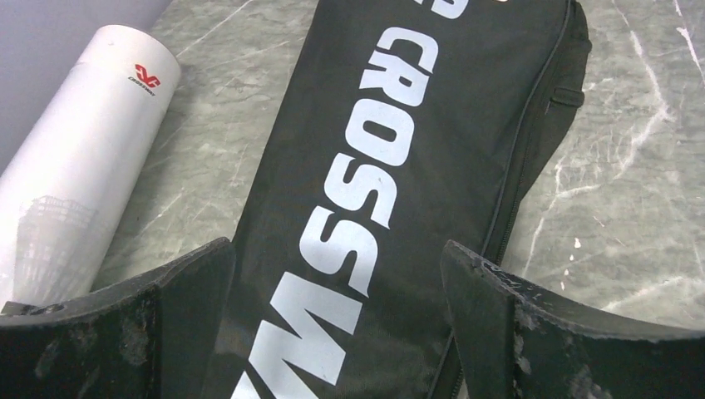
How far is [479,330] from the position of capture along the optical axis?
10.3cm

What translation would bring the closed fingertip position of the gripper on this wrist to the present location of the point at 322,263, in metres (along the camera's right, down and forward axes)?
(-0.011, 0.018, 0.056)

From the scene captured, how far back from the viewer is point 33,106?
0.976ft

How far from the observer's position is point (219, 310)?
0.131 m

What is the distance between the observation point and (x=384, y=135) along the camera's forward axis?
0.244 meters

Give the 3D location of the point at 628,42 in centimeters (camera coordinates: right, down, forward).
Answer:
(23.6, -13.5, 30.1)

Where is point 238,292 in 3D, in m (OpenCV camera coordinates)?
(-0.064, 0.051, 0.201)

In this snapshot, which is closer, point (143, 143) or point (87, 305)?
point (87, 305)

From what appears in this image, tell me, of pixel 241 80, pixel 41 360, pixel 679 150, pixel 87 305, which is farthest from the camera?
pixel 241 80

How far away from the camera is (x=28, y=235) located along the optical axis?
0.191 metres

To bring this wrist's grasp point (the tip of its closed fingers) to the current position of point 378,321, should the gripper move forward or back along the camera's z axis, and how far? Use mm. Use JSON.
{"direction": "forward", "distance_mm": 38}

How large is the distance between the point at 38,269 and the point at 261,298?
11.9 cm

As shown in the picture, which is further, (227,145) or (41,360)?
(227,145)

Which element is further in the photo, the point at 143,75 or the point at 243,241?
the point at 143,75

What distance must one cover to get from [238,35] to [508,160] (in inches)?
11.20

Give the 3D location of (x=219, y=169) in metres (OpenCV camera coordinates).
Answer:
(-0.101, -0.024, 0.272)

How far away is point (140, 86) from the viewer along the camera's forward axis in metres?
0.259

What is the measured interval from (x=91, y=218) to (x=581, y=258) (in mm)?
298

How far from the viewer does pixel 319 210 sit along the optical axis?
0.734 feet

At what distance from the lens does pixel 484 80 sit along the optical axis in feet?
0.877

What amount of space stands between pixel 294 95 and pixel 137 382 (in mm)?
232

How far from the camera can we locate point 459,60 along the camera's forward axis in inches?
10.89

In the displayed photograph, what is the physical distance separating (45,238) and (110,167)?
5.8cm

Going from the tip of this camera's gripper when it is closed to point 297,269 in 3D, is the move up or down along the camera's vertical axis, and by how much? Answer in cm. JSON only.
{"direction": "down", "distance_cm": 2.1}

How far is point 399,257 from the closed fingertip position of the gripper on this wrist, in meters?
0.065

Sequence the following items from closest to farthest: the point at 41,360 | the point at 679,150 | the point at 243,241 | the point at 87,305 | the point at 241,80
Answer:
the point at 41,360
the point at 87,305
the point at 243,241
the point at 679,150
the point at 241,80

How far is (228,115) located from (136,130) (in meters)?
0.072
